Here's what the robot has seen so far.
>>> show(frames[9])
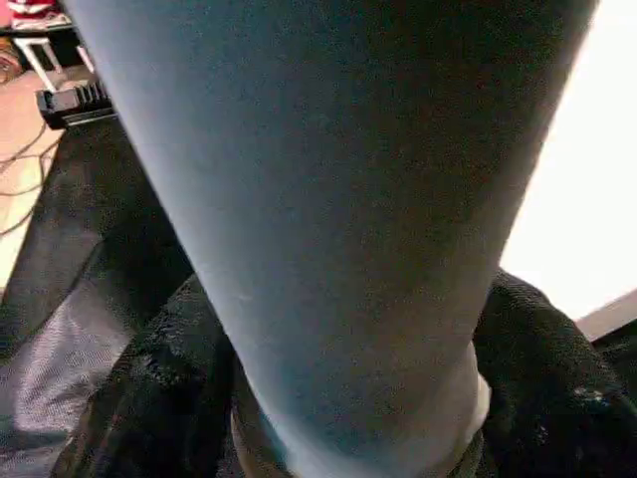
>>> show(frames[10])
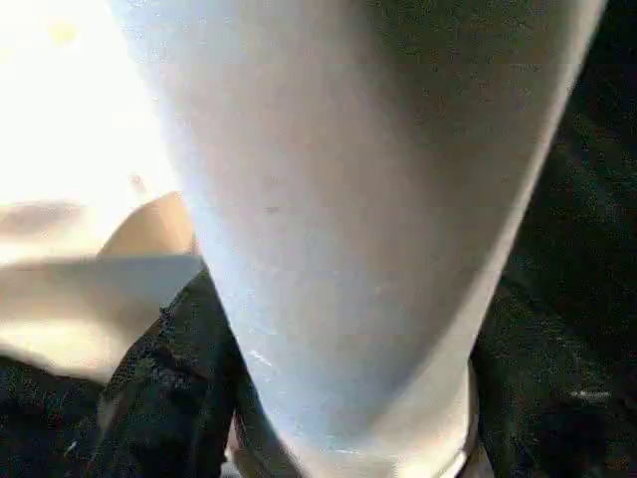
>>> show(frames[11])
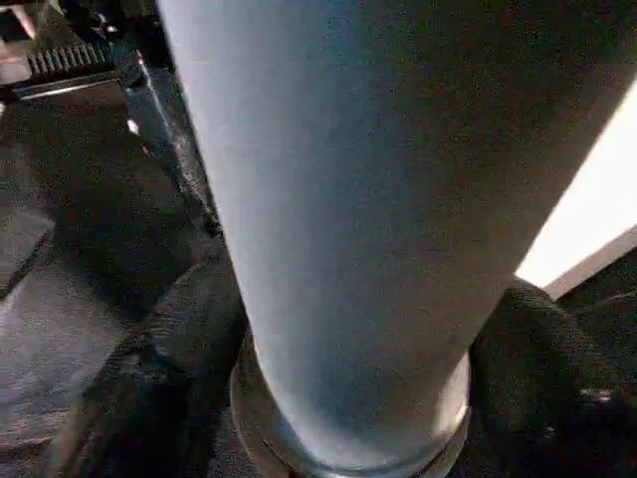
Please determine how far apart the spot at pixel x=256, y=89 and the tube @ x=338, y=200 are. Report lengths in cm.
1.5
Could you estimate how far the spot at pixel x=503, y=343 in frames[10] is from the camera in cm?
7.4
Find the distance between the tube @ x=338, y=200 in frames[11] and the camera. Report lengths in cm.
4.5
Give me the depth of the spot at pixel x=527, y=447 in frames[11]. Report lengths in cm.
6.6
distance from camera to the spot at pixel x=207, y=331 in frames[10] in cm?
7.6
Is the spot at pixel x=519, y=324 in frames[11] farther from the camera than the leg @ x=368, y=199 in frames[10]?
Yes
